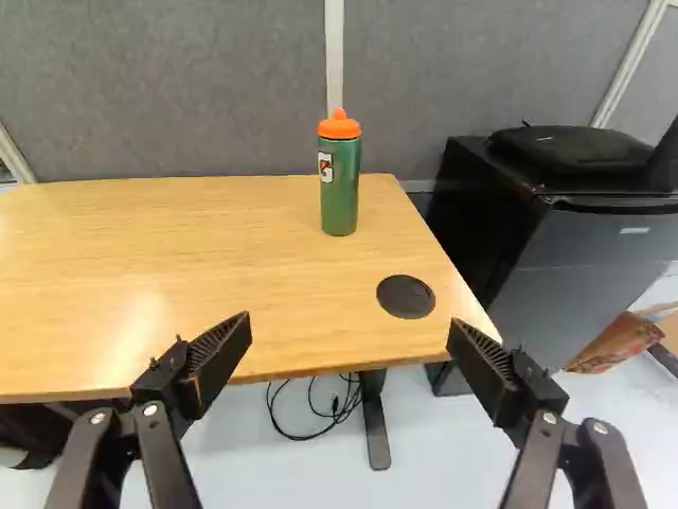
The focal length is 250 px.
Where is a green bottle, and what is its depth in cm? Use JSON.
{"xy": [339, 191], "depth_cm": 46.5}
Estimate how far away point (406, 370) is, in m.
1.014
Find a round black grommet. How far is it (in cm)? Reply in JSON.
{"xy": [405, 298], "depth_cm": 41.2}
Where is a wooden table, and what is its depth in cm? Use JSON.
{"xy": [192, 256], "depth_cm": 46.9}
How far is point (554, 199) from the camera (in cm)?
45.9
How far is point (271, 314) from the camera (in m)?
0.380
